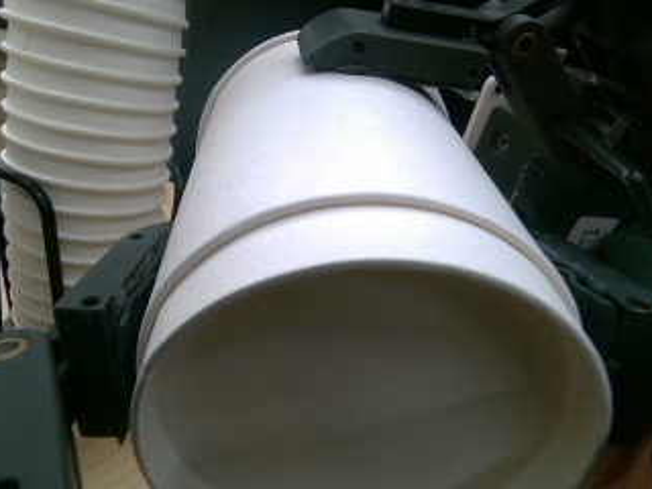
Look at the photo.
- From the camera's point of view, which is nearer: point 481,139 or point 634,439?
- Point 634,439, I think.
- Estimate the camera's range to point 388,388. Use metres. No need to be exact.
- Roughly 0.08 meters.
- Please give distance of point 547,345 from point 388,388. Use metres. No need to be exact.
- They're about 0.03 meters apart.
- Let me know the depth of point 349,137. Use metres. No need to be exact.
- I'd say 0.08 meters.
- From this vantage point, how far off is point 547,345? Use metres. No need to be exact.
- Roughly 0.07 meters.
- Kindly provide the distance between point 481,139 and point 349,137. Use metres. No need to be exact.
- About 0.12 meters.
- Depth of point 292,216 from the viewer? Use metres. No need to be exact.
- I'd say 0.06 meters.
